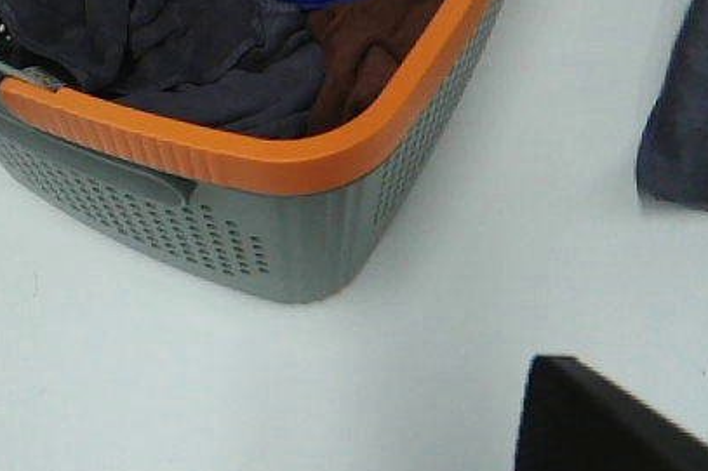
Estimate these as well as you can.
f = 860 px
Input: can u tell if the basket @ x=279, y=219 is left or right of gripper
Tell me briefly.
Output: For the basket, it's right.
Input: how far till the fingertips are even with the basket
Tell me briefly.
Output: 21.4 cm along the approach axis.
